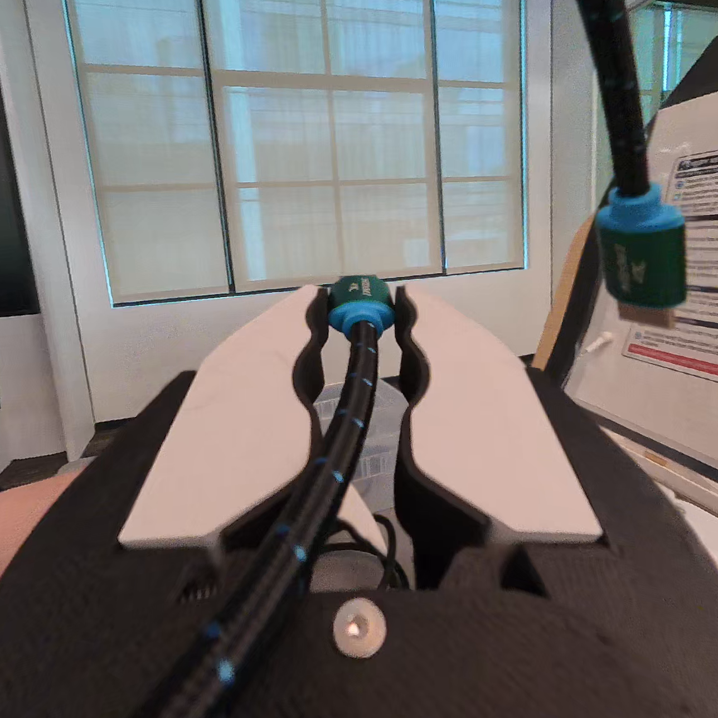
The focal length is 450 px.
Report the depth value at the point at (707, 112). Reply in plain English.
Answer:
The estimated depth of the point at (707, 112) from the camera is 348mm.
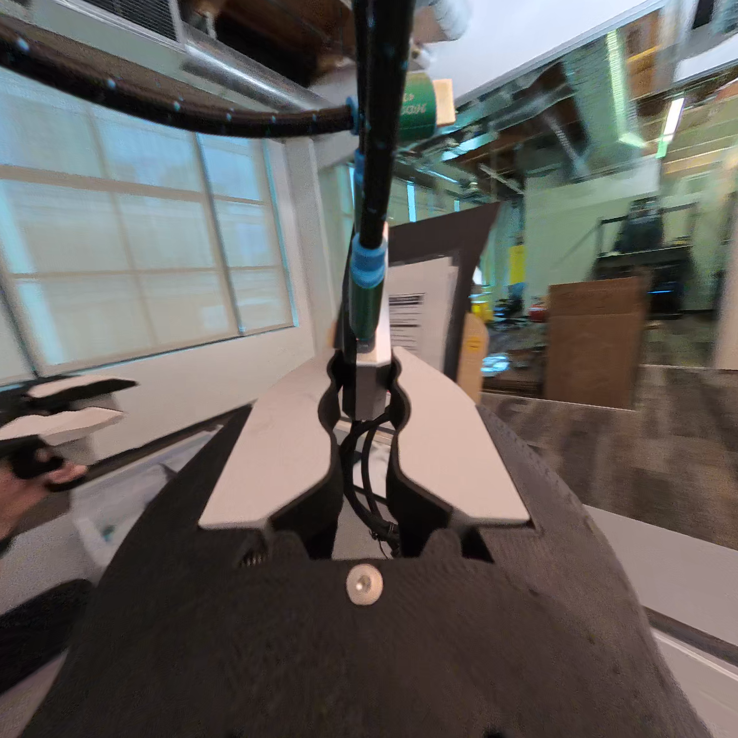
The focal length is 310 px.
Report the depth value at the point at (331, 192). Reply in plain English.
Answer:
The estimated depth of the point at (331, 192) from the camera is 3601mm.
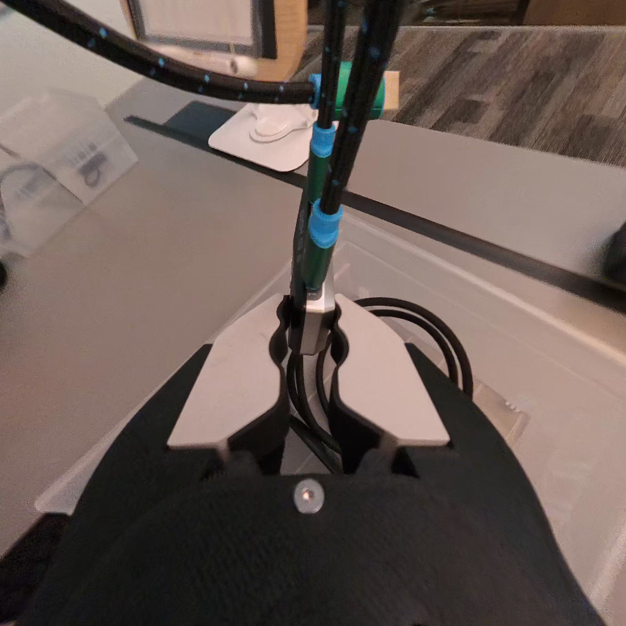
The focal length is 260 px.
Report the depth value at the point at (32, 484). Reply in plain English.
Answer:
The estimated depth of the point at (32, 484) from the camera is 268mm.
